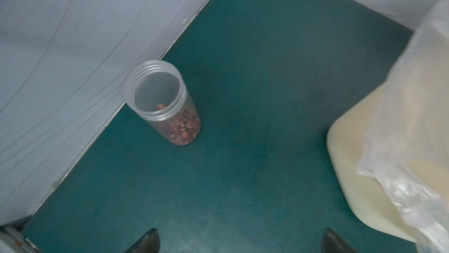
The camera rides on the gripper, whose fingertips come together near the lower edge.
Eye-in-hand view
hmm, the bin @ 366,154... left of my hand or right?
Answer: It's right for the bin @ 366,154.
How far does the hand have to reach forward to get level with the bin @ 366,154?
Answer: About 78 mm along the axis.
